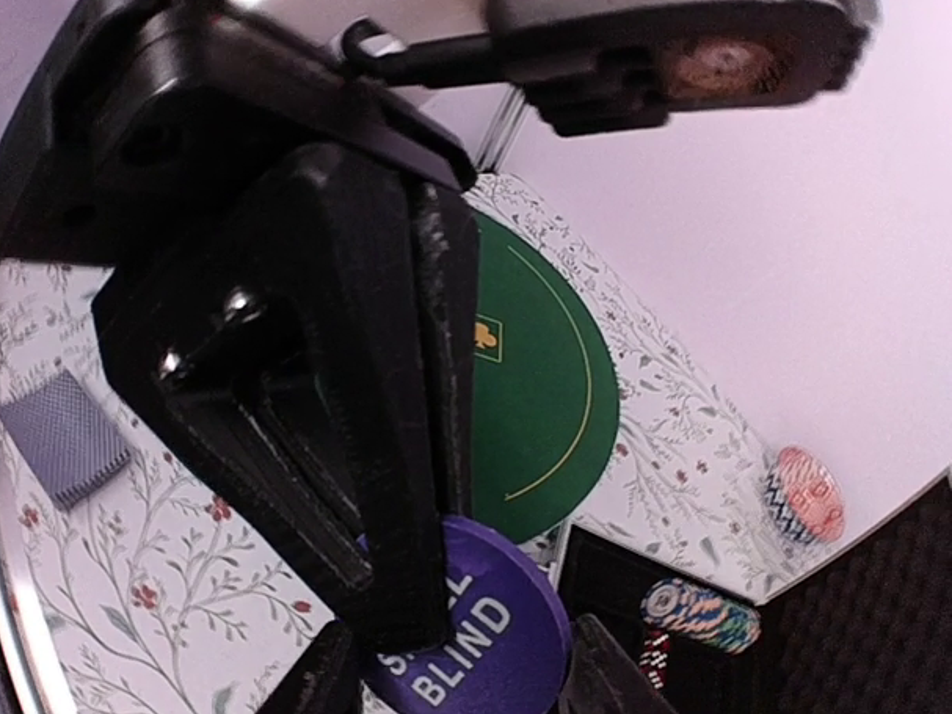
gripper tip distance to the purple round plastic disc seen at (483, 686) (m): 0.012
